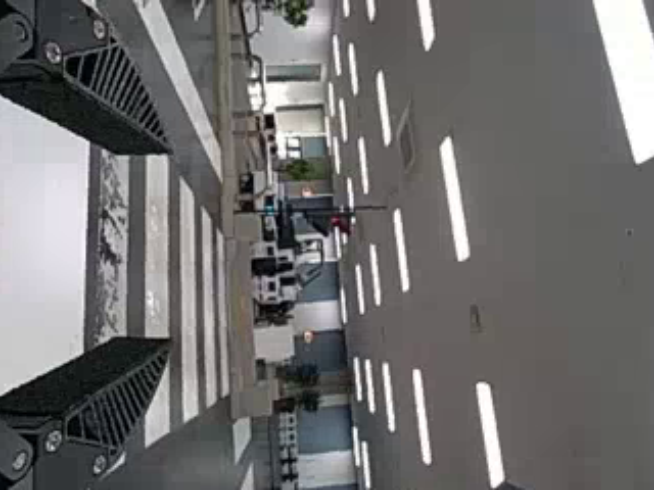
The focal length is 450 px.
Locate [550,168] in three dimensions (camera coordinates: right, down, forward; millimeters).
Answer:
(1431, -492, 2843)

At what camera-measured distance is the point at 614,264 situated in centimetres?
232.3

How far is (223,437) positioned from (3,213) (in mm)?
5573

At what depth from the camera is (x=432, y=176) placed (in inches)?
204.90

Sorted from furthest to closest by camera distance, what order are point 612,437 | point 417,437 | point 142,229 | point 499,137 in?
point 417,437 → point 499,137 → point 142,229 → point 612,437

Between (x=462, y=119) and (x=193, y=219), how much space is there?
9.385ft

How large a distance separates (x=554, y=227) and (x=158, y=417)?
9.695ft

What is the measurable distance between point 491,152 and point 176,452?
3.501 metres

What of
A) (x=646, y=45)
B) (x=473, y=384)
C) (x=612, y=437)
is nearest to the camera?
(x=646, y=45)

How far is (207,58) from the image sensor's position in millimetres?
6111

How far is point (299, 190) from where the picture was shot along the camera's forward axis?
12.731 m

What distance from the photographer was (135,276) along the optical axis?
9.342 feet

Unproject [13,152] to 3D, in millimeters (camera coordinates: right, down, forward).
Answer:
(-340, -101, 472)

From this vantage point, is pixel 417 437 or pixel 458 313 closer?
pixel 458 313

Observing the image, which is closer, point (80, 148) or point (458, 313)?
point (80, 148)

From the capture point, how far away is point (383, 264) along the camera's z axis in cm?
819.4

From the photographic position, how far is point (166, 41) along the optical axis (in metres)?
4.006

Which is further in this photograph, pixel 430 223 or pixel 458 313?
pixel 430 223

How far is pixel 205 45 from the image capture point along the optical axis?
233.47 inches

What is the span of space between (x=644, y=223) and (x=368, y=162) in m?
6.911

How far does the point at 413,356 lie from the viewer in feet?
21.169

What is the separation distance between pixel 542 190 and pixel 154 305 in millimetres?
2798

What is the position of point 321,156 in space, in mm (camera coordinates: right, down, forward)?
(-155, -2582, 12875)
